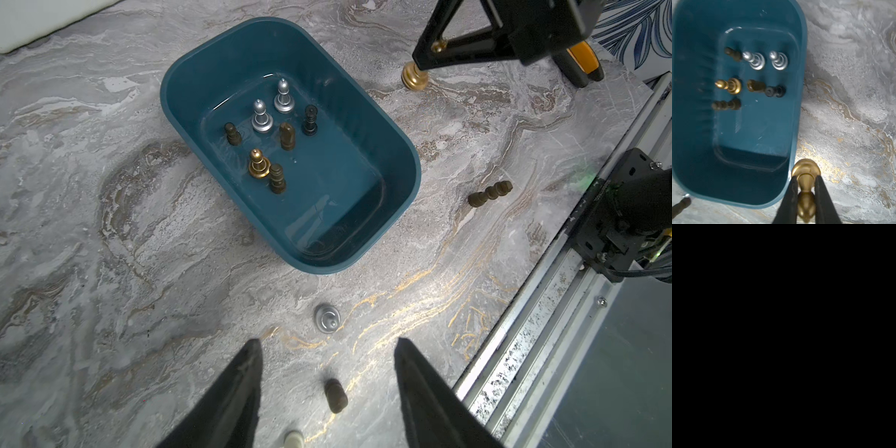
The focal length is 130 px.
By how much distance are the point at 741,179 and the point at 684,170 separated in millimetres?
73

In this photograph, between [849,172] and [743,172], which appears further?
[743,172]

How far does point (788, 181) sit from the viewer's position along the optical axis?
0.159 m

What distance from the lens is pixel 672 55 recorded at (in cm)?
18.4

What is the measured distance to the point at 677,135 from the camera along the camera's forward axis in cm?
20.0

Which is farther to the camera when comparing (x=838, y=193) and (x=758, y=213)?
(x=758, y=213)

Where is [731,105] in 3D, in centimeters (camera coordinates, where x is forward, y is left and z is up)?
(21.9, 7.8, 0.9)

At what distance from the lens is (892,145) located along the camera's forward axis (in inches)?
7.00

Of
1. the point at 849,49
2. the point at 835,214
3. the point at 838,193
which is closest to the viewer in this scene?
the point at 835,214

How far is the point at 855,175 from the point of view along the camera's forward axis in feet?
0.647

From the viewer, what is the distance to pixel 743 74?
22.9cm

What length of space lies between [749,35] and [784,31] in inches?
2.30

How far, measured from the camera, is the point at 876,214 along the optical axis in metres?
0.193

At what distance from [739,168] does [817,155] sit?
133mm

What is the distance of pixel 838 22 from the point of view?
18.6 cm

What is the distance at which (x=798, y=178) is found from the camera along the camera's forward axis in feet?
0.282

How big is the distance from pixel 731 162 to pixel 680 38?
0.592 ft

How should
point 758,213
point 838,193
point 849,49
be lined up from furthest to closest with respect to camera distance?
point 758,213
point 838,193
point 849,49

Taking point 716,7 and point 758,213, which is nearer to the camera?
point 716,7

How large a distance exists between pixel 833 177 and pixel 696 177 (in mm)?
201

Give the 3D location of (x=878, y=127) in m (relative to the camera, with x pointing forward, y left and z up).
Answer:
(0.182, -0.149, -0.023)

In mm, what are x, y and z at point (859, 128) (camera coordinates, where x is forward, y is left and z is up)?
(190, -121, -24)

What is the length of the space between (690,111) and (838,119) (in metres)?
0.216
